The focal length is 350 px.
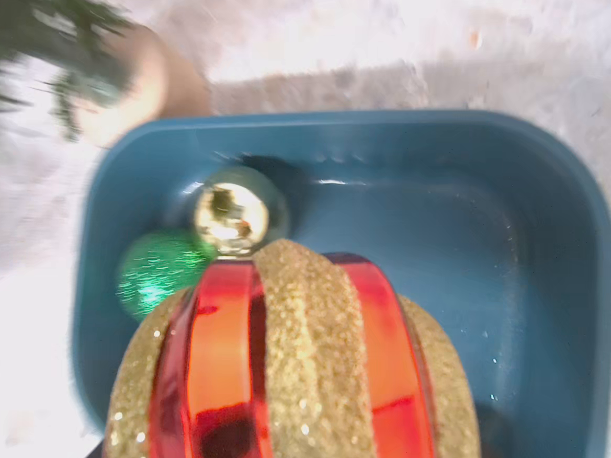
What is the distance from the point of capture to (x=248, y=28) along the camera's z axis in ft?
0.816

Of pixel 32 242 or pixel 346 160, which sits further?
pixel 32 242

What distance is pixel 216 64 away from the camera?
25.5 cm

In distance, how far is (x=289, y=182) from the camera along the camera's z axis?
0.233 m

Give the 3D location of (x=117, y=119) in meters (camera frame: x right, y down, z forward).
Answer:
(-0.121, -0.065, 0.217)

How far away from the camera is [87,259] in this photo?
0.194m

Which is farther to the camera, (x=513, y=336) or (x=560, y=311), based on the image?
(x=513, y=336)

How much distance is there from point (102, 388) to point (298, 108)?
0.200 meters

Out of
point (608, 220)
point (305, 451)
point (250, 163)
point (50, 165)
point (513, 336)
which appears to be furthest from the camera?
point (50, 165)

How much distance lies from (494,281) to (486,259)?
1.1 centimetres

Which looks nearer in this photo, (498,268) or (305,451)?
(305,451)

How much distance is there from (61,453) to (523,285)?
0.350m

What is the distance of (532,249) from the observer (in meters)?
0.183

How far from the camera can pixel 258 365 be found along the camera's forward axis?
2.40 inches

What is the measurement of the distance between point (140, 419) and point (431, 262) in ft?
0.580

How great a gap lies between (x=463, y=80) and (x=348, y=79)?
6.8 cm

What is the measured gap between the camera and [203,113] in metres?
0.246

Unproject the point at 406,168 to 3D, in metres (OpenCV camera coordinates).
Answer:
(0.057, -0.032, 0.202)

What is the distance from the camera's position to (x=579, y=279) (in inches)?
5.53

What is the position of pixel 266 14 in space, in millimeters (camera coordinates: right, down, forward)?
(-29, -142, 245)

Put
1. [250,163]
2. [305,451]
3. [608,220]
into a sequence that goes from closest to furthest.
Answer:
[305,451]
[608,220]
[250,163]

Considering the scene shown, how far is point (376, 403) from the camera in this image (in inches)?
2.34

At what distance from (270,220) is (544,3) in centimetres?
18.8
